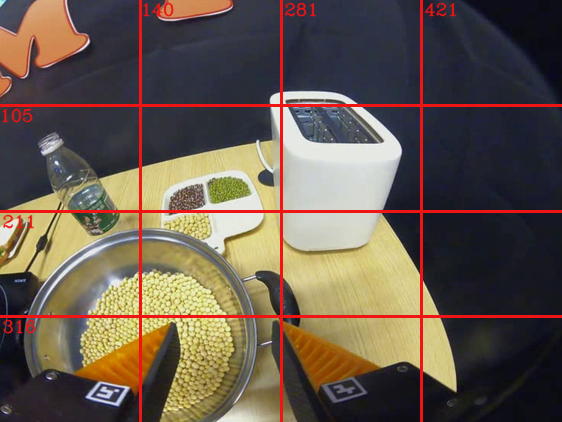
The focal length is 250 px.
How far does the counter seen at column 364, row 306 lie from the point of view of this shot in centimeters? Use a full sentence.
In this image, the depth of the counter seen at column 364, row 306 is roughly 25.7 centimetres.
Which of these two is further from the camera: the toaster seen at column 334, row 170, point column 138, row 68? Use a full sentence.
Between point column 138, row 68 and the toaster seen at column 334, row 170, the one that lies farther from the camera is point column 138, row 68.
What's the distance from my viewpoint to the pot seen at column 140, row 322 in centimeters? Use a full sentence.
The distance from the camera to the pot seen at column 140, row 322 is 21.8 centimetres.
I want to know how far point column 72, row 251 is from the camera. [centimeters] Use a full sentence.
The picture puts point column 72, row 251 at a depth of 31.3 centimetres.
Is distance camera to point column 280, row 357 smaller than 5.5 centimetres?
Nope
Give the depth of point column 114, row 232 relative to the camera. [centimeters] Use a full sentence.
The camera is separated from point column 114, row 232 by 28.9 centimetres.
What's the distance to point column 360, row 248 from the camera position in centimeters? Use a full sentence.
The distance between the lens and point column 360, row 248 is 32.3 centimetres.
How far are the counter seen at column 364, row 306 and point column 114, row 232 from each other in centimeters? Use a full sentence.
The estimated distance from point column 114, row 232 to the counter seen at column 364, row 306 is 35.3 centimetres.
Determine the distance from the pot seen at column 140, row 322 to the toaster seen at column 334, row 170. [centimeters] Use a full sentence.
Taking depth into account, the pot seen at column 140, row 322 and the toaster seen at column 334, row 170 are 27.9 centimetres apart.
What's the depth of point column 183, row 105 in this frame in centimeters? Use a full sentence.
From the lens, point column 183, row 105 is about 49.8 centimetres away.
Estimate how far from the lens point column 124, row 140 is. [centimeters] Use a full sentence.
The camera depth at point column 124, row 140 is 49.9 centimetres.
